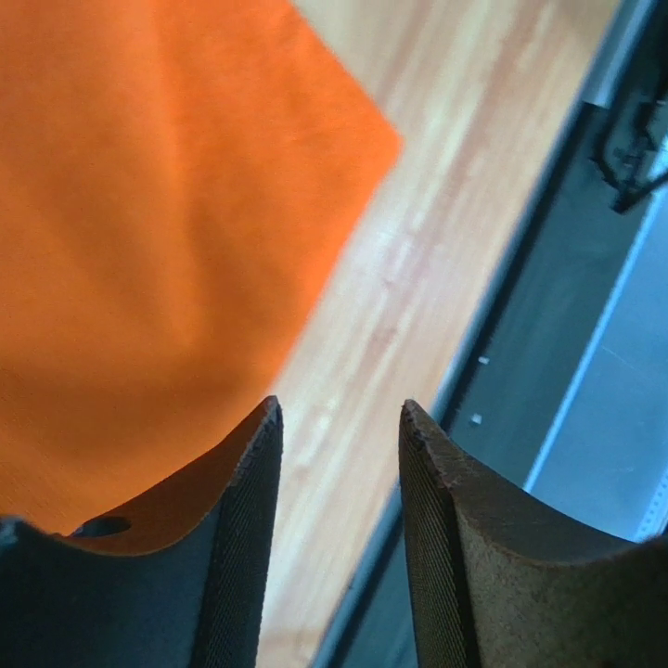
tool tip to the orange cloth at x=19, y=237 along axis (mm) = 40
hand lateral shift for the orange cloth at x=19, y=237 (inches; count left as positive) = +3.3
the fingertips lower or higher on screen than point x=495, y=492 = higher
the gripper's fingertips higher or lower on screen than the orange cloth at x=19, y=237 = lower
